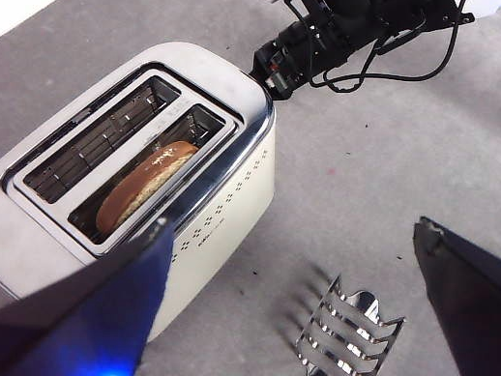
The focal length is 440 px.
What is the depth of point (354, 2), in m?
0.434
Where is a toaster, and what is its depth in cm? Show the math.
Position in the image: (177, 91)
Edges: (55, 115), (217, 269)
Size in the image = sqrt((217 - 55)^2 + (269 - 115)^2) = 224 px
Physical size ≈ 21.3 cm
Distance from the camera = focal length * physical size / size in the image = 440 * 21.3 / 224 = 41.8 cm
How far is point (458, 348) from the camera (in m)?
0.106
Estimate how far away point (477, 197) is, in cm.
55.4
